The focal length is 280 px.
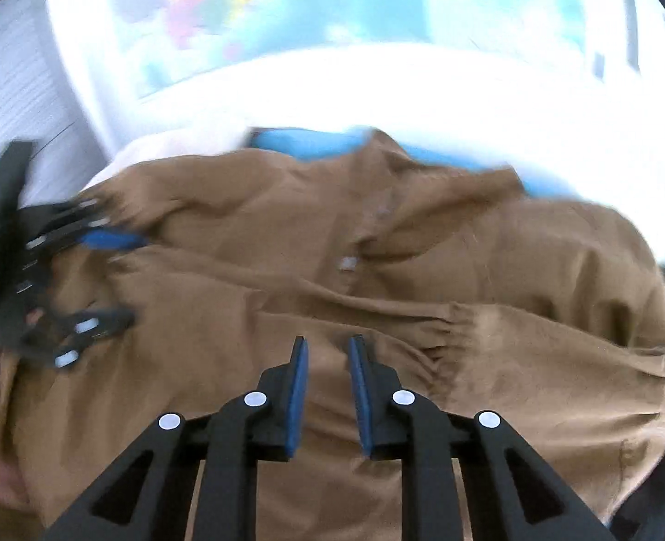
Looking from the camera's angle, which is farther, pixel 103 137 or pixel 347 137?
pixel 103 137

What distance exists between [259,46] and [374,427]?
44.7cm

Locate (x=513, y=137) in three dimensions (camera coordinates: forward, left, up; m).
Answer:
(0.206, -0.172, 0.127)

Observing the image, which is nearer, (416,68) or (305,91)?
(416,68)

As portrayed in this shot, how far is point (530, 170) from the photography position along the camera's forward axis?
215 mm

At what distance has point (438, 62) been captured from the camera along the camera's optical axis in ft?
0.67

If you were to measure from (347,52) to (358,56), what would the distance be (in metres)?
0.01

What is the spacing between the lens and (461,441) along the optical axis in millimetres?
62

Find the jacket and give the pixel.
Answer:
[372, 276]

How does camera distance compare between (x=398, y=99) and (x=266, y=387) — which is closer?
(x=266, y=387)

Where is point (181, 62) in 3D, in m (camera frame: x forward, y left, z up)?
(0.405, 0.310, 0.435)

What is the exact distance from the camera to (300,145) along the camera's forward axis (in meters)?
0.36

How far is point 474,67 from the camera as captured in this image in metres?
0.18

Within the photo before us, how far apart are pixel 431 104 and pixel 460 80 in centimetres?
4.4

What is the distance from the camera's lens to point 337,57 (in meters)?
0.26

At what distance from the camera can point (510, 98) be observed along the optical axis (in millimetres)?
182

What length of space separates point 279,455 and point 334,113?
36.1 centimetres

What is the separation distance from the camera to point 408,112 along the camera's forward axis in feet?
0.87
